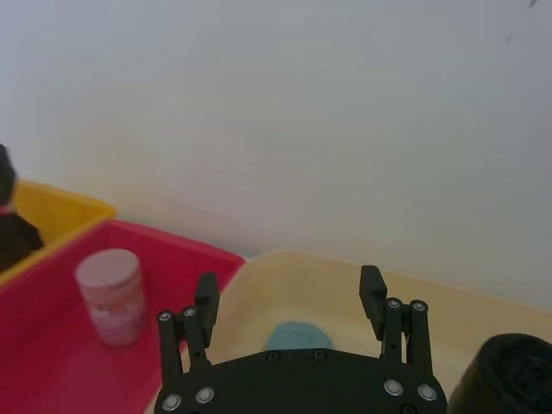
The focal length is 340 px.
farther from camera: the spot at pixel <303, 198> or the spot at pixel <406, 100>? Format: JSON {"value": "spot at pixel <303, 198>"}
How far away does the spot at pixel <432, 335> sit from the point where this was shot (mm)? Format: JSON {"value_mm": 331}
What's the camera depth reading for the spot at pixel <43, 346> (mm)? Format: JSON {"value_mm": 306}
